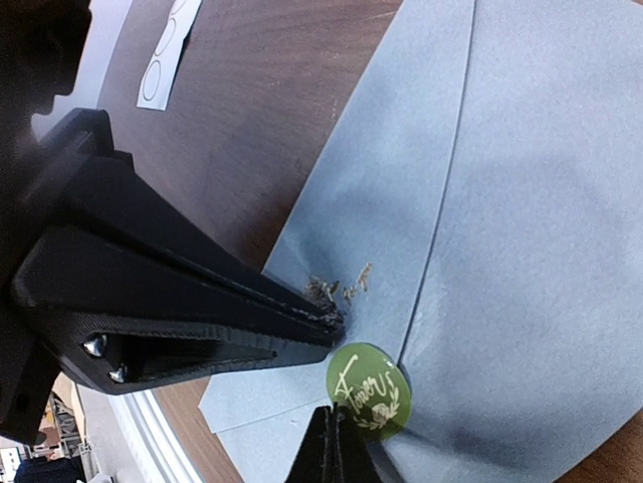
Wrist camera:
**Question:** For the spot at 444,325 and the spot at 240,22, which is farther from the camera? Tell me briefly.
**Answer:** The spot at 240,22 is further away.

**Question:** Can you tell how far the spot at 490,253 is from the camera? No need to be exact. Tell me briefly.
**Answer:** Somewhere near 0.07 meters.

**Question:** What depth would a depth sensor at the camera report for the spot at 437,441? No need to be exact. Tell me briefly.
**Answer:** Around 0.07 meters.

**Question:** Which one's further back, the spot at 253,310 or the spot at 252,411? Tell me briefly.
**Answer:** Farther: the spot at 252,411

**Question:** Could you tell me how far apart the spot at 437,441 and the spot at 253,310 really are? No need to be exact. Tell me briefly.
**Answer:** Around 0.06 meters, point to point.

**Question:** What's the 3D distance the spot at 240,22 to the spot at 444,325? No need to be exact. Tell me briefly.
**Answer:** They're about 0.17 meters apart.

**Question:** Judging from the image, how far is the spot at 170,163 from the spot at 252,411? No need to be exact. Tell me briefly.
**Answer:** Estimated: 0.15 meters.

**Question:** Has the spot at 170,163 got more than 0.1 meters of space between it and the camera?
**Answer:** yes

